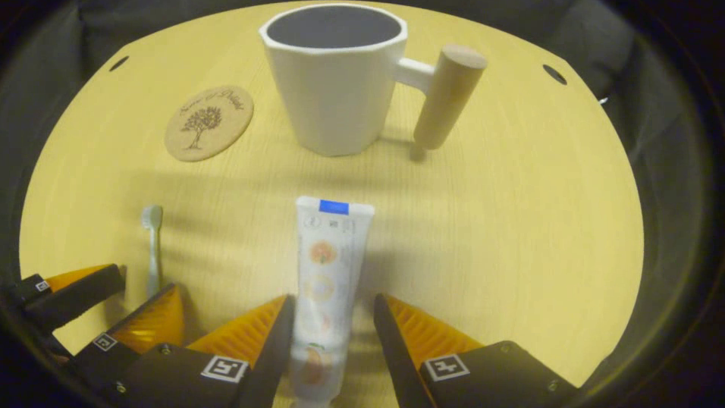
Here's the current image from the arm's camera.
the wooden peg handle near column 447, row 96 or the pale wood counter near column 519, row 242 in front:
wooden peg handle
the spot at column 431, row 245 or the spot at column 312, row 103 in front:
spot at column 312, row 103
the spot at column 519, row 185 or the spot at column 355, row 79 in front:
spot at column 355, row 79
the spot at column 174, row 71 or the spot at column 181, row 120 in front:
spot at column 181, row 120
